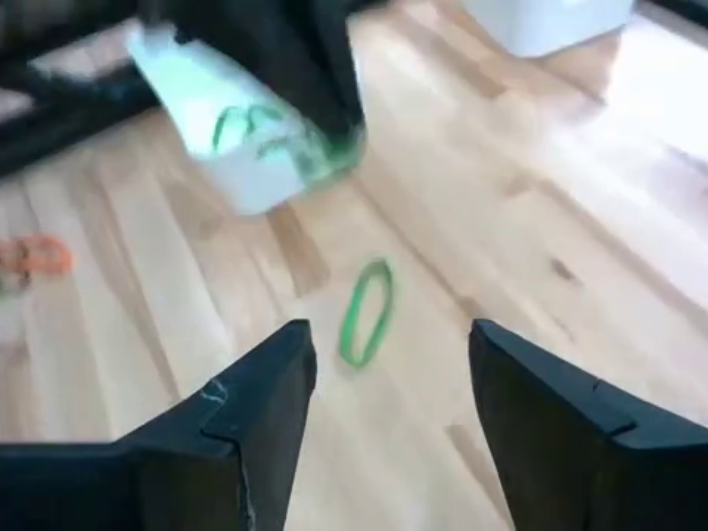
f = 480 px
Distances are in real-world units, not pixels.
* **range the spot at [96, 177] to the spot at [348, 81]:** 14.4 inches
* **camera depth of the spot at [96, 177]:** 17.7 inches
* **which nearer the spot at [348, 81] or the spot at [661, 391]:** the spot at [348, 81]
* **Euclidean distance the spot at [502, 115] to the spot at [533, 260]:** 5.9 inches
